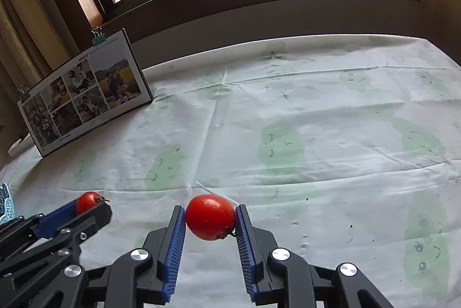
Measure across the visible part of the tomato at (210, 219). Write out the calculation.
Real size ≈ 2.5 cm
Endpoints: (210, 194), (210, 240)
Apparent size = 240 - 194 = 46 px
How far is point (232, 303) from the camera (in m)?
0.126
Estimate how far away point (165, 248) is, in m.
0.084
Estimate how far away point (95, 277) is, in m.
0.068
